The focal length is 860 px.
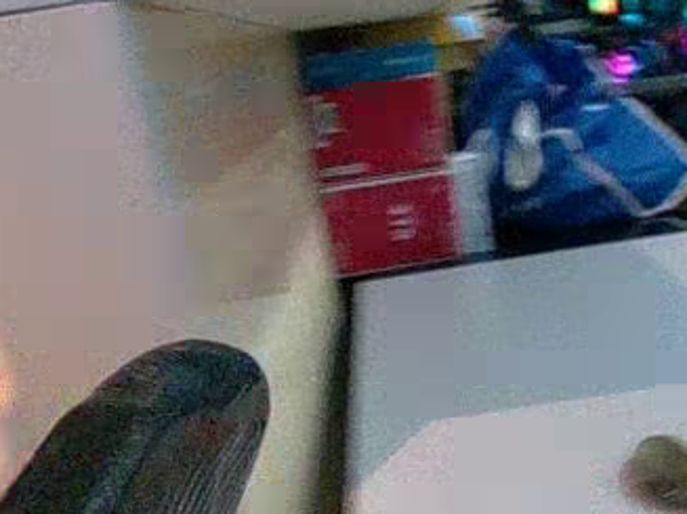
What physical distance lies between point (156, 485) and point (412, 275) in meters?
0.841

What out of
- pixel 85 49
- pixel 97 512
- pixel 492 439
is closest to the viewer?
pixel 97 512

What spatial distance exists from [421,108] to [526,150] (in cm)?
13.8

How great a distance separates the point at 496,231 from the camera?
3.339 ft

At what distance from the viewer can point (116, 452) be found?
0.073 m

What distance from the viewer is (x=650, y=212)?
3.328 feet

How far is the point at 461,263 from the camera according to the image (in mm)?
983

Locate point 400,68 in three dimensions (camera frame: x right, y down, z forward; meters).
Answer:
(0.064, -0.205, 0.946)

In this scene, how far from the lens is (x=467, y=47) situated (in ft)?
3.568

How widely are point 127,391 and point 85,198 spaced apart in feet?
0.982

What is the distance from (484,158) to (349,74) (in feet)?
0.589

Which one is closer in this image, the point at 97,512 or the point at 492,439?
the point at 97,512

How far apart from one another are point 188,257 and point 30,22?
0.360 feet

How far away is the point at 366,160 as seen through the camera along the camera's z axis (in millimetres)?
952

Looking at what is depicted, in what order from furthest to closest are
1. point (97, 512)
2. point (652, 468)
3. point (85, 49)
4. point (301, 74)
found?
point (301, 74) → point (652, 468) → point (85, 49) → point (97, 512)

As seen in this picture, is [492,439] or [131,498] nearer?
[131,498]

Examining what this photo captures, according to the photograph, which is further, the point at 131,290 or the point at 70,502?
the point at 131,290

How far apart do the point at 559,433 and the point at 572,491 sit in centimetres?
6.9

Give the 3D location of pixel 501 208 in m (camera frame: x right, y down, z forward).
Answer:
(0.188, -0.057, 1.007)

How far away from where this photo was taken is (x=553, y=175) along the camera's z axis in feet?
3.274

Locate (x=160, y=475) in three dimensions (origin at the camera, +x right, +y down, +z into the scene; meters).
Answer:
(-0.016, 0.019, 0.075)

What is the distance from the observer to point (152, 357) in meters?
0.093

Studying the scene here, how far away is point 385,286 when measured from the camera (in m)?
0.895
